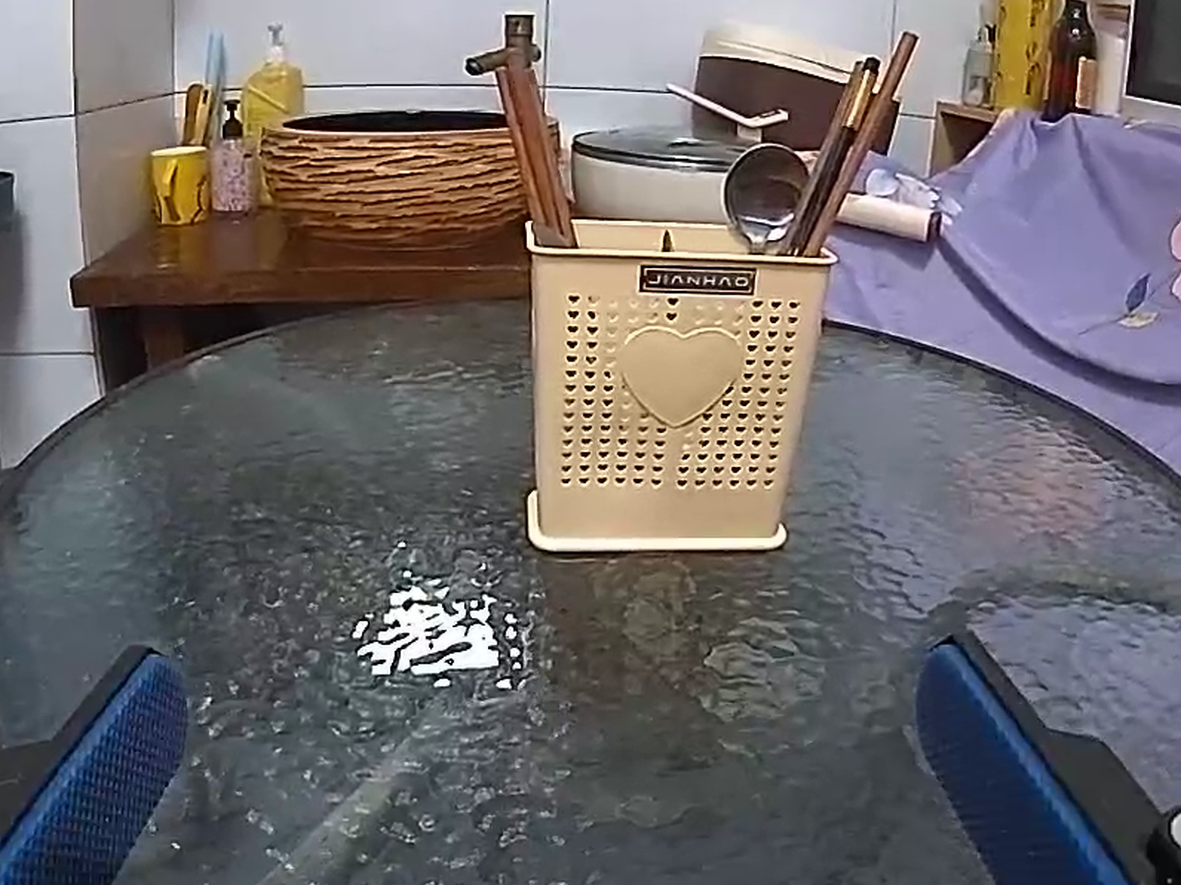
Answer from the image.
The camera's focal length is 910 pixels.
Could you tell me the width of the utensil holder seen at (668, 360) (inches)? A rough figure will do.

The utensil holder seen at (668, 360): about 5 inches.

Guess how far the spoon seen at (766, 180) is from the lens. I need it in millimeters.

449 millimeters from the camera.

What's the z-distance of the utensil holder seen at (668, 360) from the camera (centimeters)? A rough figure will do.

Maybe 42 centimeters.

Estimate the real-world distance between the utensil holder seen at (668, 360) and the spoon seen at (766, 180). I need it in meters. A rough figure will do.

Roughly 0.11 meters in a straight line.

